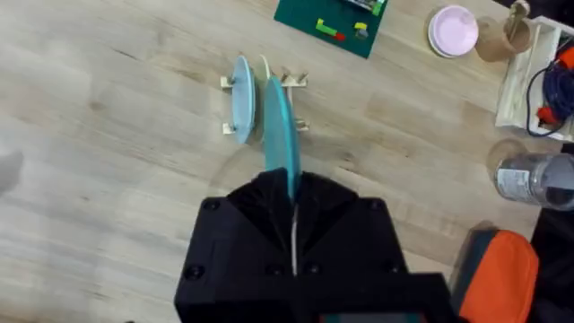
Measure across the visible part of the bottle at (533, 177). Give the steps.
Actual size ≈ 8.4 cm
Edge pixels: (533, 152), (533, 205)
Apparent size = 205 - 152 = 53 px
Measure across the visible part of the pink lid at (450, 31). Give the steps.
Actual size ≈ 8.6 cm
Edge pixels: (427, 31), (478, 31)
Apparent size = 478 - 427 = 51 px
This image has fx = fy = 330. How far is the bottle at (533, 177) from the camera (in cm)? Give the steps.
Distance = focal length × actual size / apparent size = 330 × 8.4 / 53 = 52.3 cm
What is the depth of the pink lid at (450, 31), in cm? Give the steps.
Distance = focal length × actual size / apparent size = 330 × 8.6 / 51 = 55.6 cm
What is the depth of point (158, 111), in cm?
47.5
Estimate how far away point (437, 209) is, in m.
0.555
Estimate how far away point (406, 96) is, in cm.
54.1
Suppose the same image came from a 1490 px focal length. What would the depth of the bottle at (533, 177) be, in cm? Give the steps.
Distance = focal length × actual size / apparent size = 1490 × 8.4 / 53 = 236.2 cm
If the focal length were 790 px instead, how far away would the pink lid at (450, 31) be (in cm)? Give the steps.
Distance = focal length × actual size / apparent size = 790 × 8.6 / 51 = 133.2 cm
